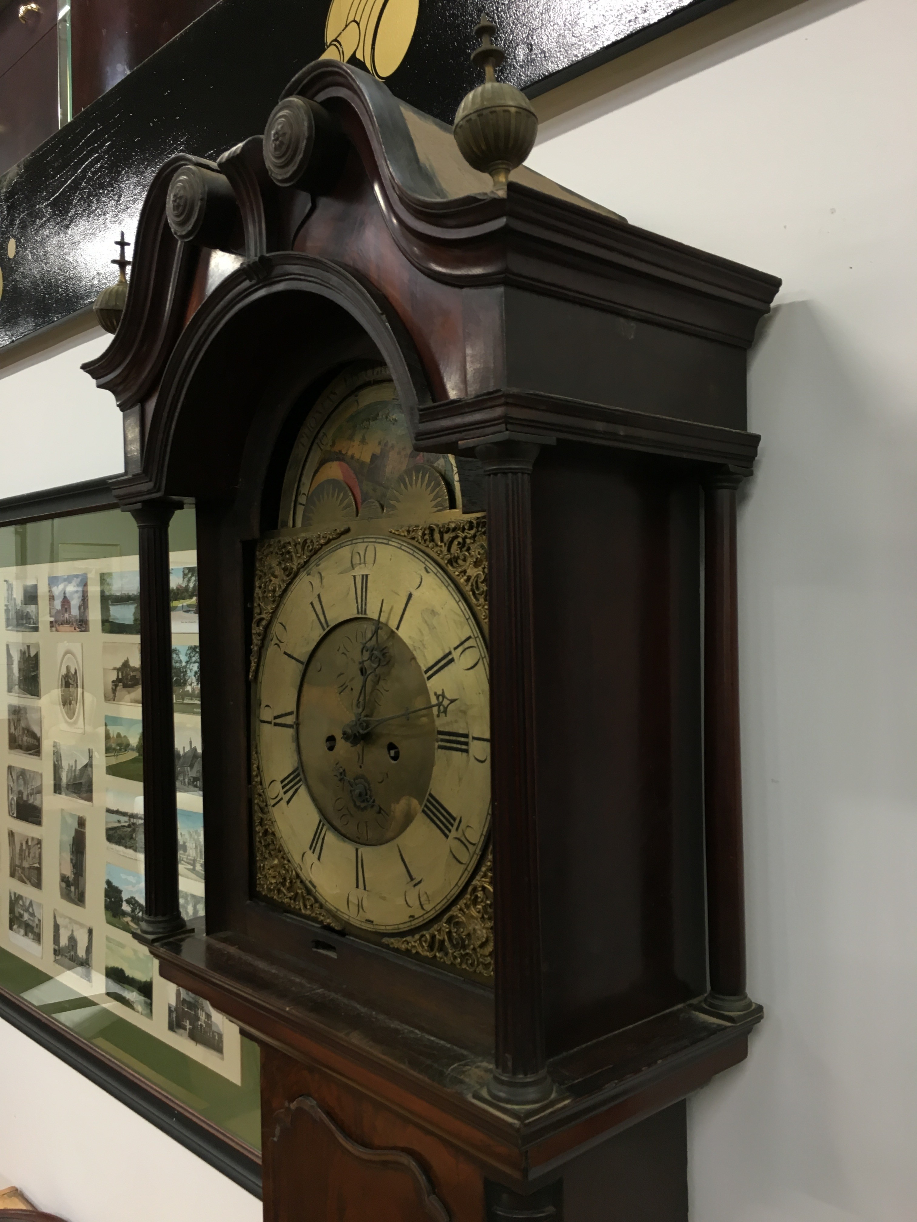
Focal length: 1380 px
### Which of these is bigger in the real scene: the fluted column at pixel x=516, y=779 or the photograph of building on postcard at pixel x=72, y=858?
It's the fluted column.

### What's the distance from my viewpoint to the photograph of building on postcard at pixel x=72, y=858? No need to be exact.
The depth is 6 feet.

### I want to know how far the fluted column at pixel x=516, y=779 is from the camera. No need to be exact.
That's 3 feet.

